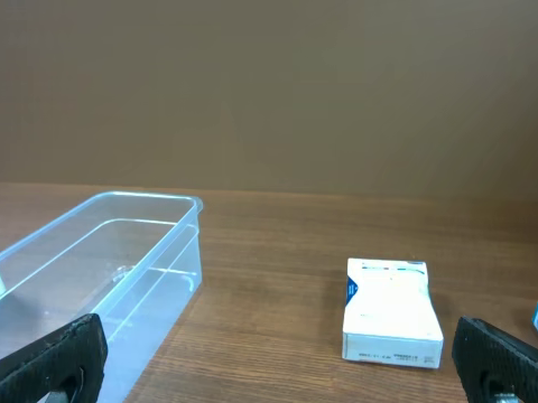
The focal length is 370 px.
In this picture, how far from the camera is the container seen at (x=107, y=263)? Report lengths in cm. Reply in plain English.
Approximately 40.8cm.
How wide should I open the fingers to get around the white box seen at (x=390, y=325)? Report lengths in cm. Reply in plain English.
Roughly 7.5cm.
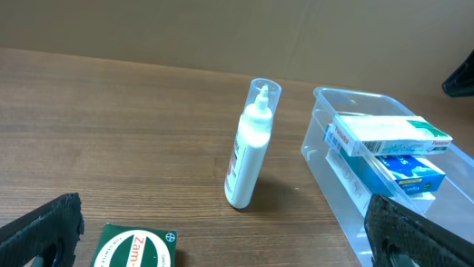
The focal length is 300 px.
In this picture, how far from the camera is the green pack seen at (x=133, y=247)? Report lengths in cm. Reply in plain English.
Approximately 22.7cm.
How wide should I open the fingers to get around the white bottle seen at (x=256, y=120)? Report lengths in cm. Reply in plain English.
Roughly 3.0cm.
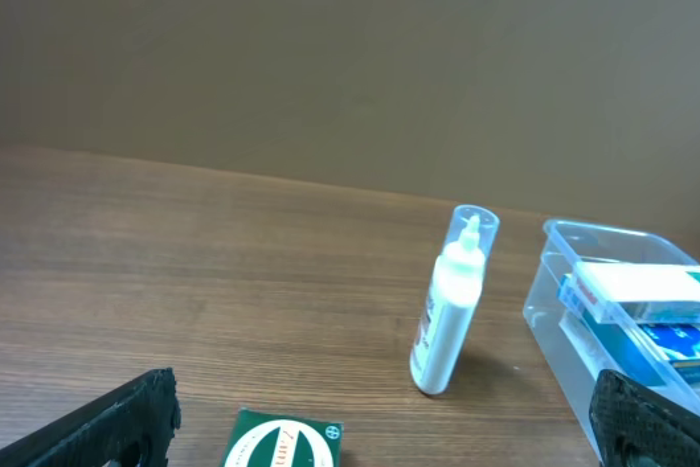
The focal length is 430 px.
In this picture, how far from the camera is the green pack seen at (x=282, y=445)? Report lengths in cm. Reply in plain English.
Approximately 23.0cm.
